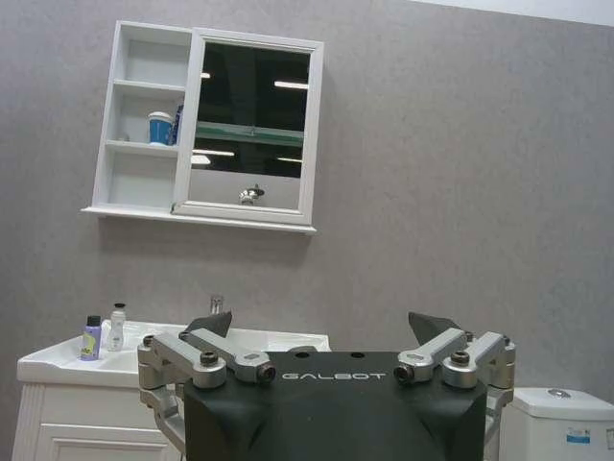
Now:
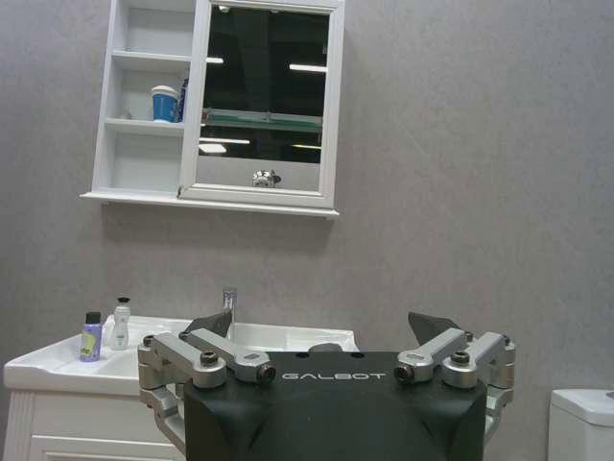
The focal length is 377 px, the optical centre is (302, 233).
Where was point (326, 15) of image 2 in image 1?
[307, 54]
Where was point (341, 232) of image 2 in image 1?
[317, 246]
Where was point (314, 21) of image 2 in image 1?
[297, 55]
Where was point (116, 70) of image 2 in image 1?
[117, 97]
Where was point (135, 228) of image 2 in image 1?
[130, 239]
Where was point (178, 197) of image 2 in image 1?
[172, 213]
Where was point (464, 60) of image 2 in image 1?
[429, 96]
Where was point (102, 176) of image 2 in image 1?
[101, 192]
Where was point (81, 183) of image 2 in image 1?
[81, 199]
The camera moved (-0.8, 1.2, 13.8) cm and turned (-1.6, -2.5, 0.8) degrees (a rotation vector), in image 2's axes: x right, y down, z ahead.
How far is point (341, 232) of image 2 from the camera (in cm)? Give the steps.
Same point in image 1: (317, 246)
Lens distortion: small
With the camera's turn undone = (317, 246) rotated by (1.6, 2.5, -0.8) degrees = (334, 235)
Shift in x = 334 - 341 = -7 px, too small to triangulate
Estimated depth ≈ 125.0 cm
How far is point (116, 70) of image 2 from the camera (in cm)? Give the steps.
Same point in image 1: (117, 97)
Lens distortion: small
With the camera's turn undone = (117, 97) rotated by (1.6, 2.5, -0.8) degrees = (133, 90)
Shift in y = 90 - 70 = 20 px
Pixels from centre = 90 - 233 = -143 px
Depth = (focal length · move down - pixels from centre · move ahead) / shift = (377 · 1.2 - (-143) · 13.8) / 20 = (452.4 - (-1973.4)) / 20 = 2425.8 / 20 = 121.3 cm
